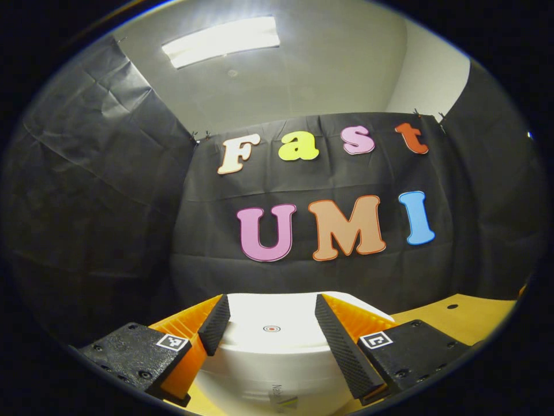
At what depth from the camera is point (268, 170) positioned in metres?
0.957

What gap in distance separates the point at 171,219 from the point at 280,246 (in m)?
0.609

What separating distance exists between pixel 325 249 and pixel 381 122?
3.085 feet

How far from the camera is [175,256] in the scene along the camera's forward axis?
88.2 centimetres

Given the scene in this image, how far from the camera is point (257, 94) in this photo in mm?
1680

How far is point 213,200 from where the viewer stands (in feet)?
3.166

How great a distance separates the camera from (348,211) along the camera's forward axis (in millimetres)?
781

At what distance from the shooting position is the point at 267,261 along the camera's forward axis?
0.799 m

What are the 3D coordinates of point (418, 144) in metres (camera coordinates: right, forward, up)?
(0.838, 0.776, 0.428)

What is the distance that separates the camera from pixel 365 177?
2.668ft

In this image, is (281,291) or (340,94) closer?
(281,291)

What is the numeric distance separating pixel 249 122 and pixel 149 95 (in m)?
1.672

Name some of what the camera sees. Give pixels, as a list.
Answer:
- white desktop bin (271, 370)

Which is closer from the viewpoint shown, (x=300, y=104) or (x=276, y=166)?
(x=276, y=166)

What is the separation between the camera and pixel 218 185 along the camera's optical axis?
995 millimetres

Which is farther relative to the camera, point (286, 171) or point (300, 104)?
point (300, 104)

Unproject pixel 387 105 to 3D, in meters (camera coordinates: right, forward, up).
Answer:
(1.468, 1.710, 1.527)

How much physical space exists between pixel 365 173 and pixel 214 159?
86.7cm
